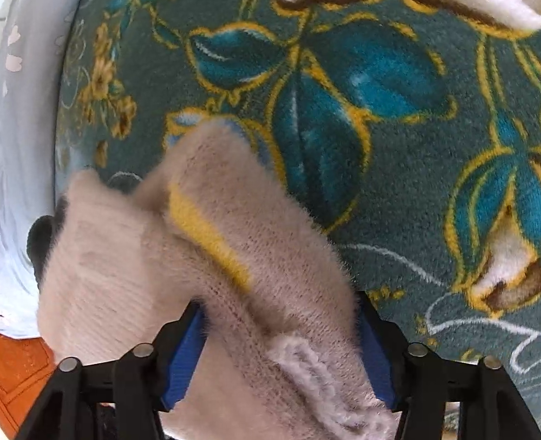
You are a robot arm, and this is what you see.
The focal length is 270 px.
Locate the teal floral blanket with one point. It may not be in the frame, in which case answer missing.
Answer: (405, 187)
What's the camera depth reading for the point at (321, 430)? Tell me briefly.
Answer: Roughly 8.4 cm.
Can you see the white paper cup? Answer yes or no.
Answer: no
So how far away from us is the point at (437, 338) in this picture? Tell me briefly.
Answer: Estimated at 9.8 cm.
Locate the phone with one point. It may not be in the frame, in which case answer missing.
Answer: missing
